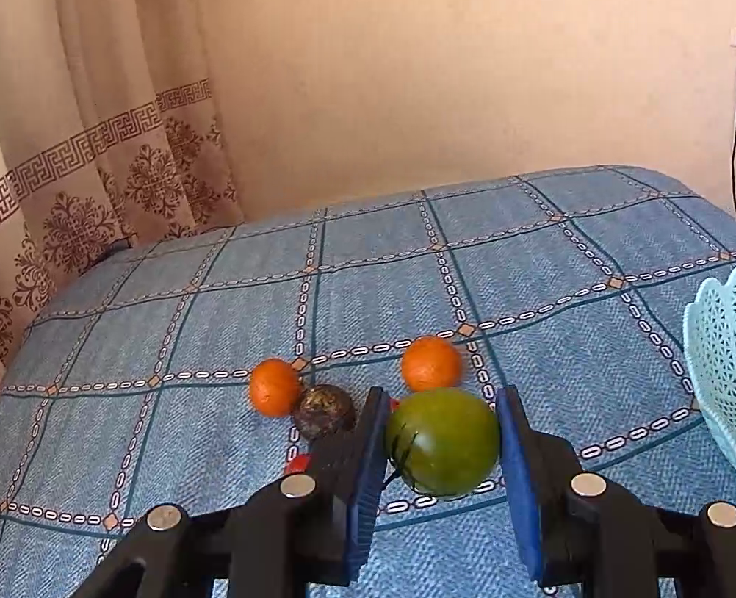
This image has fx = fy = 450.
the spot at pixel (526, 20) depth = 36.0in
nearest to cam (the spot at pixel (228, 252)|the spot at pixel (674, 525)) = the spot at pixel (674, 525)
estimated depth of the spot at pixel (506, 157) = 44.1in
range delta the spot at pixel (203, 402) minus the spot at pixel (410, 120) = -30.1in
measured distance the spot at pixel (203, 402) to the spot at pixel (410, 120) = 37.6in
